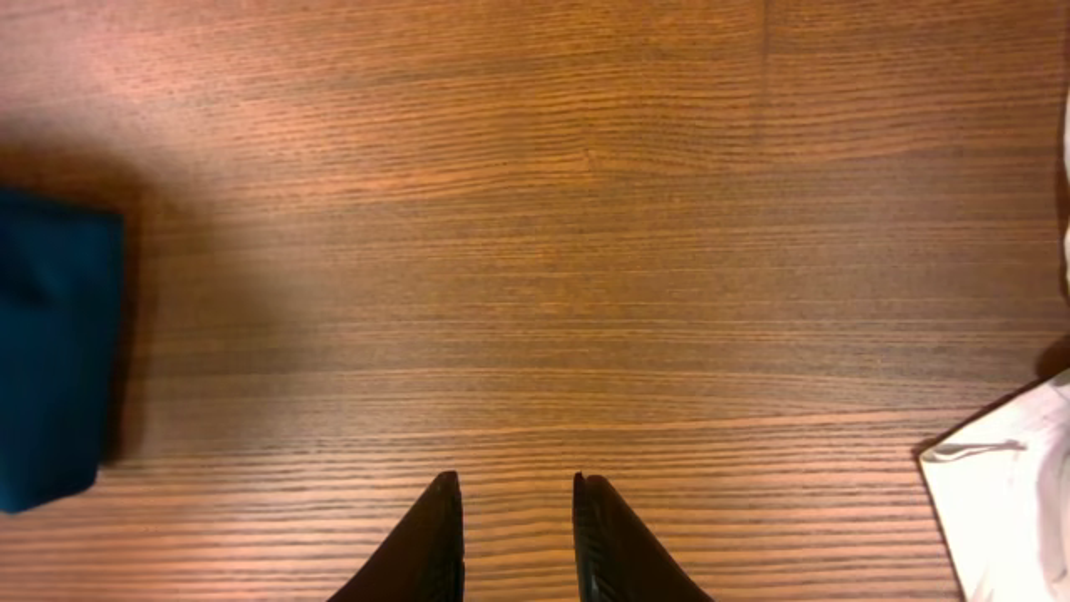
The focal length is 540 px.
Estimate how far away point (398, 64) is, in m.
0.24
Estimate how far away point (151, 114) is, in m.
0.25
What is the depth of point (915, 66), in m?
0.22
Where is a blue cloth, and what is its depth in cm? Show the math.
Position in the image: (61, 239)
Opposite edges: (61, 204), (61, 495)
Size in pixels = 495 - 204 = 291 px
Real size ≈ 14.3 cm
Distance = focal length · real size / size in pixels = 540 · 14.3 / 291 = 26.5 cm
